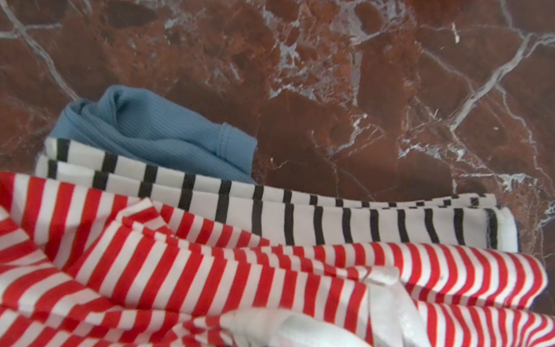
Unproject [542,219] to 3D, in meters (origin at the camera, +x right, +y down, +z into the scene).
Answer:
(0.179, 0.030, 0.218)

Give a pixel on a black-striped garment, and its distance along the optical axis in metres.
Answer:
(282, 208), 0.162 metres

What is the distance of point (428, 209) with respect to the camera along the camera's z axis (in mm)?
191

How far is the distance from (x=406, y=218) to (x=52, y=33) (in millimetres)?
229

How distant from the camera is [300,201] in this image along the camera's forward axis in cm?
17.2

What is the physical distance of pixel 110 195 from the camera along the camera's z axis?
0.411ft

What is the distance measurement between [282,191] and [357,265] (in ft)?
0.178

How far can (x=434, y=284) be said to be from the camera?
0.151 metres

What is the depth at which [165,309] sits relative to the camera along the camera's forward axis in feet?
0.387

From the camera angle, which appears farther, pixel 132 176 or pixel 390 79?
pixel 390 79

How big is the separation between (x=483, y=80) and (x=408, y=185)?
0.273 ft

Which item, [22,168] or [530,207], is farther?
[530,207]

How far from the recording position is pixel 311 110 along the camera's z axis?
0.186 metres

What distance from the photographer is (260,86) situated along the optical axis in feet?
0.590

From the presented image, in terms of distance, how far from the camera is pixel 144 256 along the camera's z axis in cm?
12.3

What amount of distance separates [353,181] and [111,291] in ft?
0.478

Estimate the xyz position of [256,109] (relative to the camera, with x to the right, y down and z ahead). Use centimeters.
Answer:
(-1.4, -3.5, 17.9)

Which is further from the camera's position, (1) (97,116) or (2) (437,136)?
(2) (437,136)
